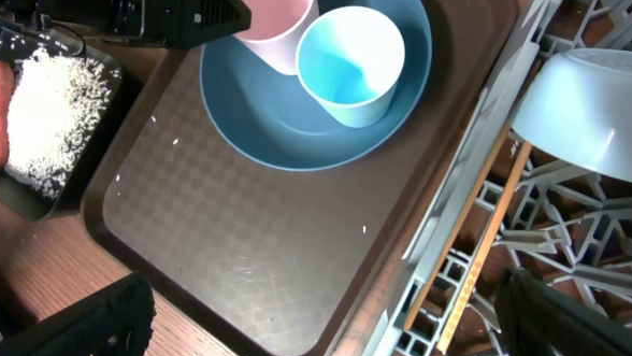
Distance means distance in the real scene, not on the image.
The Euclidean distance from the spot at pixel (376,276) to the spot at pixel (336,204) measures 7 centimetres.
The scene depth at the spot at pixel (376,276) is 29 centimetres.
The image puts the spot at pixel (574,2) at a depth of 29 centimetres.
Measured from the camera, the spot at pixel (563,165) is 25 centimetres away.
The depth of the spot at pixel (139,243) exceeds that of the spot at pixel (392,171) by 5 centimetres.
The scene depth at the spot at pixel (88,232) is 35 centimetres.
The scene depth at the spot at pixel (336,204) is 32 centimetres.
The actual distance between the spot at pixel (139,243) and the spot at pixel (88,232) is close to 5 centimetres.
